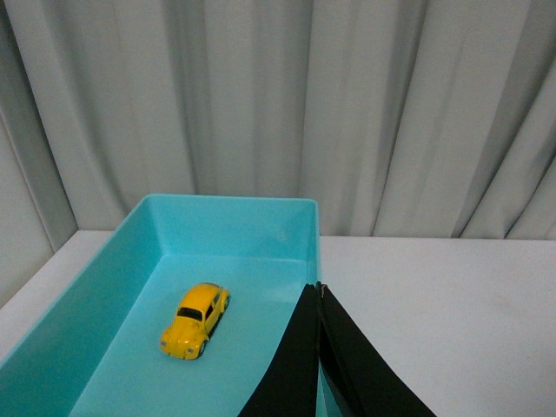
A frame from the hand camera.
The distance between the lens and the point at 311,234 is 46.9 centimetres.
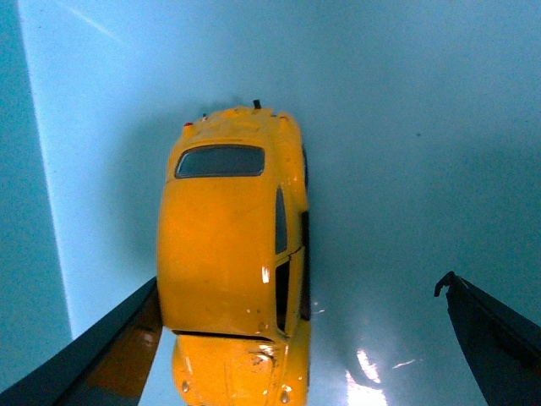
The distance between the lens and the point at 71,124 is 14.9 centimetres.
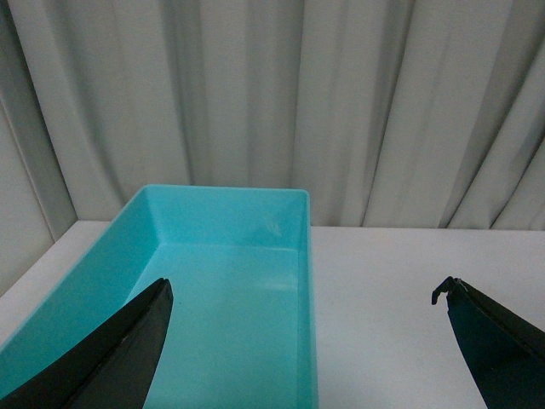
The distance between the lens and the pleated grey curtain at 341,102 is 46.0 centimetres.
